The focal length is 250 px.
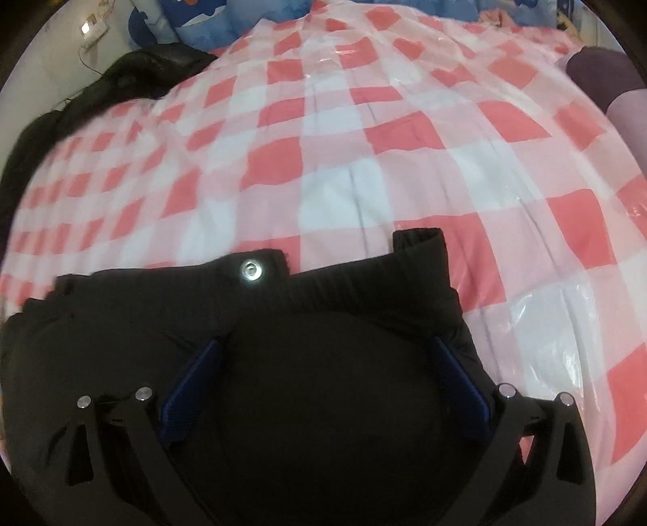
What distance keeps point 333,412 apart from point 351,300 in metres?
0.055

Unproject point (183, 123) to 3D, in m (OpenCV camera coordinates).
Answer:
(-0.188, -0.189, 0.247)

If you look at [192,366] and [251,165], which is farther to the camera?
[251,165]

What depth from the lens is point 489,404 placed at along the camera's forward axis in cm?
6.3

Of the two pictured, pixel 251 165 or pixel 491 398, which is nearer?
pixel 491 398

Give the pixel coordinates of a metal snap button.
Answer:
(251, 270)

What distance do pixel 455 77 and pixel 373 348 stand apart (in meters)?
0.277

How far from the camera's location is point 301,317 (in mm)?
126

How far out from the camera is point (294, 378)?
0.365 ft

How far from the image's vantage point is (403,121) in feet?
0.520

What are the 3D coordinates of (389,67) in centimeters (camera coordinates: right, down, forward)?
(7.3, -22.9, 20.8)

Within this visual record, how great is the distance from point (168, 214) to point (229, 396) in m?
0.152

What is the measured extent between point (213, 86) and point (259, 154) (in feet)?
0.790

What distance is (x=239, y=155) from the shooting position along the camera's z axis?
18.0cm

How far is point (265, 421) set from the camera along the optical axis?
0.098 meters

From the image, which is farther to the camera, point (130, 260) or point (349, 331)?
point (130, 260)

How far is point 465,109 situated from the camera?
15.0 cm

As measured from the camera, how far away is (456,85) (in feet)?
0.560
